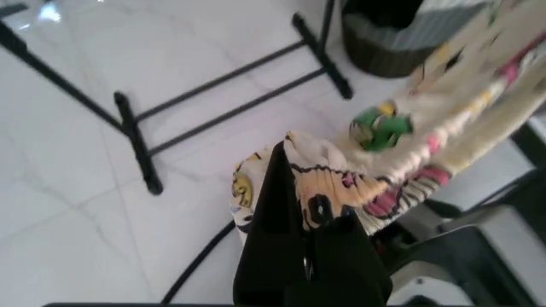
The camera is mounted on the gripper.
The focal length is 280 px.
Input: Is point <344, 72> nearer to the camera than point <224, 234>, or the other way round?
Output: Point <224, 234> sits closer.
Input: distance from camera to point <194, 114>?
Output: Close to 38.0 inches.
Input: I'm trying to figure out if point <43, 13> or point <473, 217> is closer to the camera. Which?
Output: That would be point <473, 217>.
